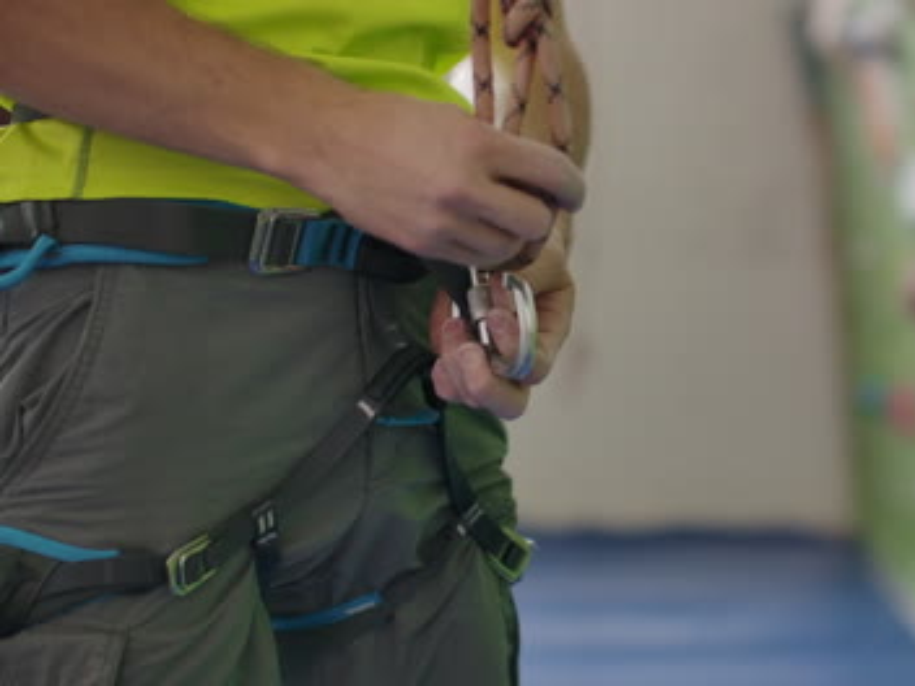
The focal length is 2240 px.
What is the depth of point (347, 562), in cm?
148.8
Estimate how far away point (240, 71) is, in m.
1.34
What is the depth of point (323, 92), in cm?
135.1
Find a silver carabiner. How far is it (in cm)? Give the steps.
Position in the image: (521, 318)
Edge pixels: (487, 271), (523, 378)
Apparent size = sqrt((523 - 487)**2 + (378 - 271)**2) = 113 px
Real size ~ 7.2 cm
Depth = focal length * real size / apparent size = 2240 * 7.2 / 113 = 142.7 cm
